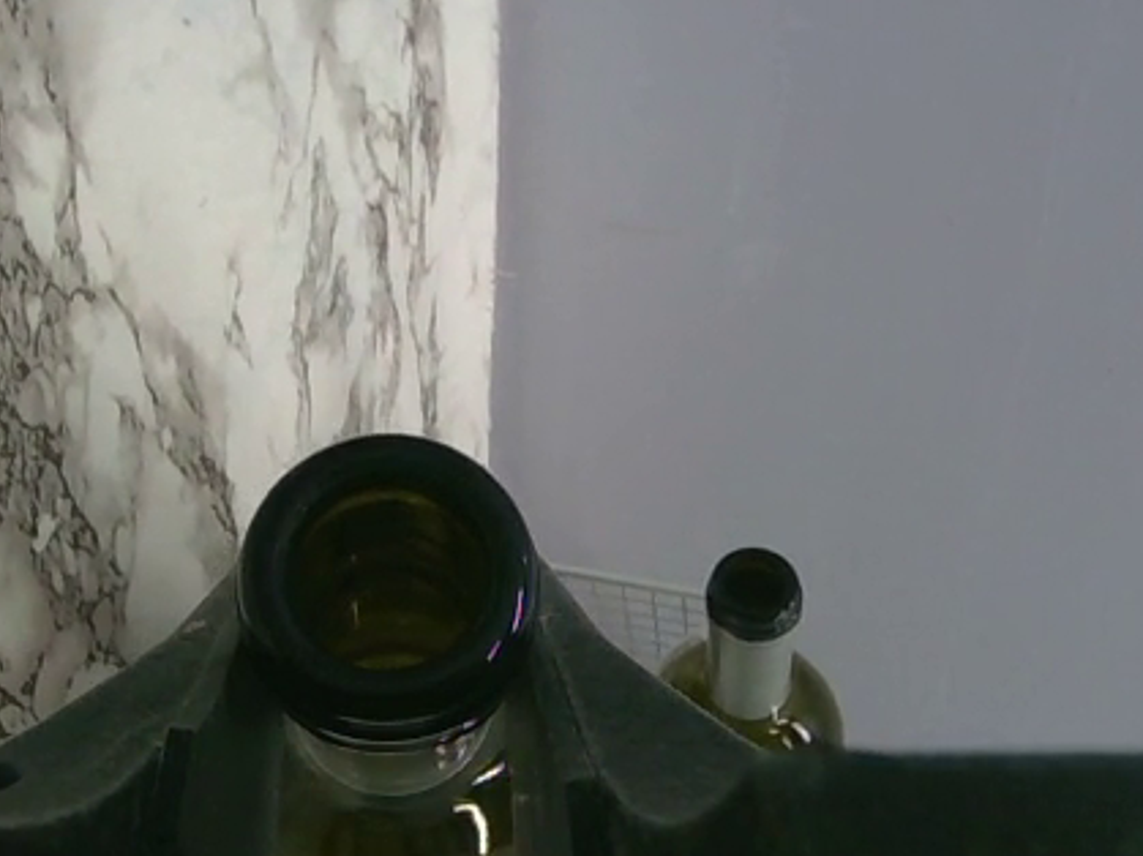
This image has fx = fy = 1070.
**Question:** Which side of centre, left or right, is the only one the wine bottle at (743, 674) is absent from?
**Answer:** left

**Question:** To tow the wine bottle at (743, 674) toward the nearer side edge of the picture, do you pull it right?
**Answer:** yes

**Question:** If an object at the centre and the black cap at (754, 584) were listed from right to left, would the black cap at (754, 584) be listed before or after the centre object?
**Answer:** before

